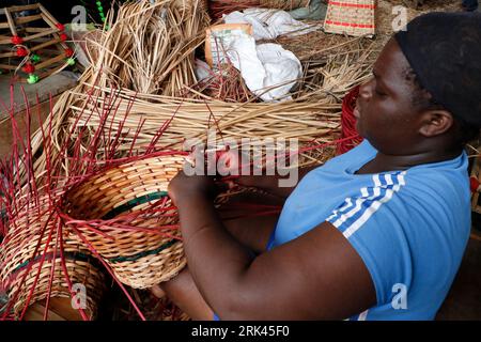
Depth reading at the blue t-shirt at (390, 226) in m? Roughly is fine. Number only.
1.3

